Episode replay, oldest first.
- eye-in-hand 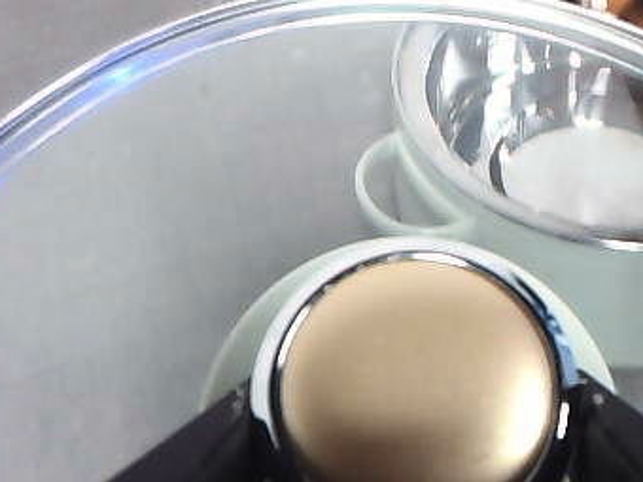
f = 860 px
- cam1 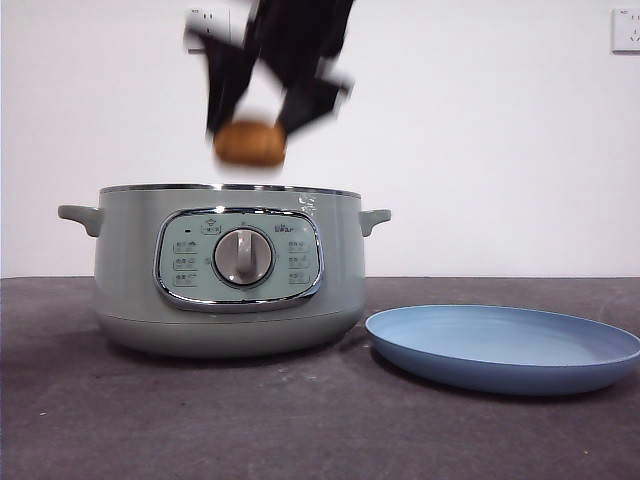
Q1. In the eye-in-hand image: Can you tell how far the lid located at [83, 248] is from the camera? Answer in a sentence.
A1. The distance from the camera to the lid located at [83, 248] is 22.4 inches.

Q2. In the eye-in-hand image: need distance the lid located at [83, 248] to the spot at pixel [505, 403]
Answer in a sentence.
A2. The lid located at [83, 248] and the spot at pixel [505, 403] are 19.4 inches apart.

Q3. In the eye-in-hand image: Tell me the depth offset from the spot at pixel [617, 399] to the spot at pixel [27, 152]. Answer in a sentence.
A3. The range offset of the spot at pixel [27, 152] beyond the spot at pixel [617, 399] is 2.4 inches.

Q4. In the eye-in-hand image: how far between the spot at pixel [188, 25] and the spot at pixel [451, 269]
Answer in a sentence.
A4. The estimated distance from the spot at pixel [451, 269] to the spot at pixel [188, 25] is 3.7 inches.

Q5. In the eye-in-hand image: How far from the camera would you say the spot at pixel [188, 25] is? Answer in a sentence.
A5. Seen from the camera, the spot at pixel [188, 25] lies at a depth of 7.2 inches.

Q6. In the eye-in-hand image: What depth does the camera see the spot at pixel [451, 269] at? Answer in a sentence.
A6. Along the camera's viewing axis, the spot at pixel [451, 269] is 4.6 inches out.

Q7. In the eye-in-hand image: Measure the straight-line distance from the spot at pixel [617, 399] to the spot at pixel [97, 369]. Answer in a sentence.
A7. The spot at pixel [97, 369] lies at a distance from the spot at pixel [617, 399] of about 17.6 inches.

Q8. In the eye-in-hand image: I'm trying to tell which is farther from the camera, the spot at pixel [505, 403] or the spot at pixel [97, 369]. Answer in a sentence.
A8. Of the spot at pixel [505, 403] and the spot at pixel [97, 369], the one sitting further away is the spot at pixel [97, 369].

